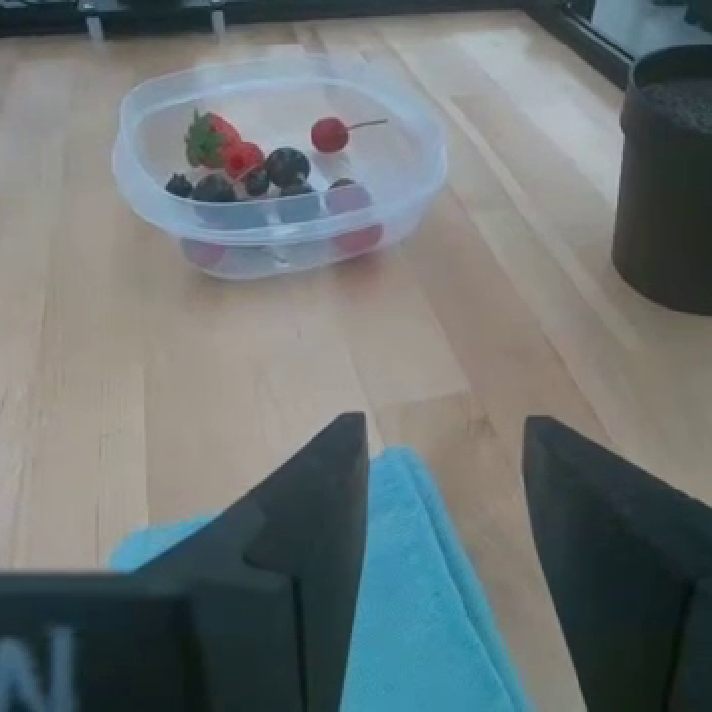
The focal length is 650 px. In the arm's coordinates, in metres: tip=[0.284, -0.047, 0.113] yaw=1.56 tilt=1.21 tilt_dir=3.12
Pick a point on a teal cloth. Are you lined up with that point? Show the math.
Teal cloth: at (430, 661)
Where the gripper would land if lowered straight down: (414, 697)
Error right in the image ~ 0.005 m
Error up in the image ~ 0.010 m
Image right, in the arm's axes = (cos(yaw), sin(yaw)) = (cos(1.56), sin(1.56)) = (0.011, 1.000)
Image up, in the arm's axes = (-sin(yaw), cos(yaw)) = (-1.000, 0.011)
Move = error right * image right + error up * image up = 0.005 * (0.011, 1.000) + 0.010 * (-1.000, 0.011) = (-0.010, 0.005) m
New position = tip + move = (0.284, -0.047) + (-0.010, 0.005) = (0.274, -0.042) m
Length of the move = sqrt((-0.010)**2 + 0.005**2) = 0.011 m
Lined up (within 0.02 m)? 0.011 < 0.02, so yes
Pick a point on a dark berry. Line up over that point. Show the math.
Dark berry: at (285, 165)
Where the gripper would land if lowered straight down: (414, 697)
Error right in the image ~ -0.066 m
Error up in the image ~ 0.283 m
Image right, in the arm's axes = (cos(yaw), sin(yaw)) = (cos(1.56), sin(1.56)) = (0.011, 1.000)
Image up, in the arm's axes = (-sin(yaw), cos(yaw)) = (-1.000, 0.011)
Move = error right * image right + error up * image up = -0.066 * (0.011, 1.000) + 0.283 * (-1.000, 0.011) = (-0.284, -0.063) m
New position = tip + move = (0.284, -0.047) + (-0.284, -0.063) = (0.000, -0.110) m
Length of the move = sqrt((-0.284)**2 + (-0.063)**2) = 0.291 m
Lined up already (within 0.02 m)? 0.291 >= 0.02, so no
